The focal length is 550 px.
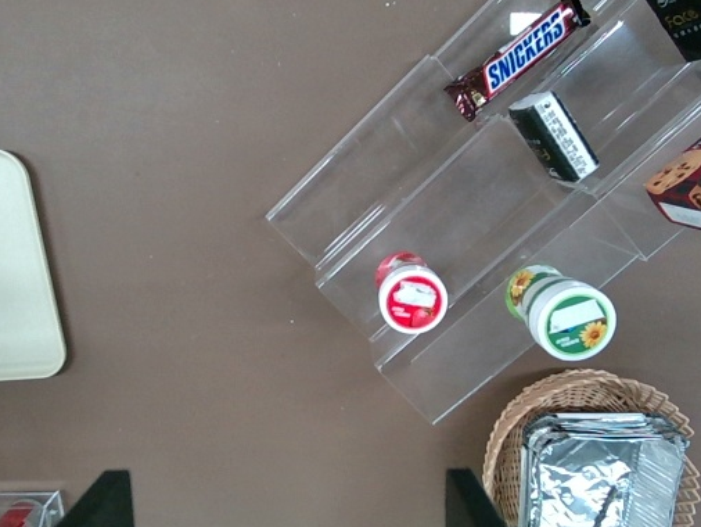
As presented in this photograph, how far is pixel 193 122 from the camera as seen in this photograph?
55.4cm

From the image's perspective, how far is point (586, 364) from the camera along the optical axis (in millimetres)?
623

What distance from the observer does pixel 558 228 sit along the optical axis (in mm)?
563

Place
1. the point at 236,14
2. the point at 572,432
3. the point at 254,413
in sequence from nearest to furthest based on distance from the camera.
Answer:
the point at 236,14 → the point at 572,432 → the point at 254,413

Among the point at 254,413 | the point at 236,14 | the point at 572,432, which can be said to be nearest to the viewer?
the point at 236,14

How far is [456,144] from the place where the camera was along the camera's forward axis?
564 millimetres

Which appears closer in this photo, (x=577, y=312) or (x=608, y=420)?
(x=577, y=312)

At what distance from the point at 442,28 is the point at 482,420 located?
1.392 feet

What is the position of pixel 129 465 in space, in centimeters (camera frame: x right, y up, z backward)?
(-27.4, -25.0, -66.4)

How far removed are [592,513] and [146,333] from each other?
0.52m

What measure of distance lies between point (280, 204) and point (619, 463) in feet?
1.48

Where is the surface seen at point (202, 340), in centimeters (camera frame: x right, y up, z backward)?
(-16.6, -8.6, -60.8)

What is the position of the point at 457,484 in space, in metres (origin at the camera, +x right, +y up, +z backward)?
(0.025, -0.051, -0.126)

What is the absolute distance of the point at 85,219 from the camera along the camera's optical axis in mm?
576

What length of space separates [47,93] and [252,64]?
0.681ft

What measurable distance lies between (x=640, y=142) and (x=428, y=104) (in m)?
0.21

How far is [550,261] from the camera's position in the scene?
56.2 centimetres

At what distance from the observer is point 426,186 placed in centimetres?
56.3

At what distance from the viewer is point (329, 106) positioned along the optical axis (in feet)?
1.82

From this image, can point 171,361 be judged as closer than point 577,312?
No

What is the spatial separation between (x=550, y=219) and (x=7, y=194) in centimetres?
56.0

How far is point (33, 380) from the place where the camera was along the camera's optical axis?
0.62 m

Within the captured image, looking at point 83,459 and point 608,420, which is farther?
point 83,459
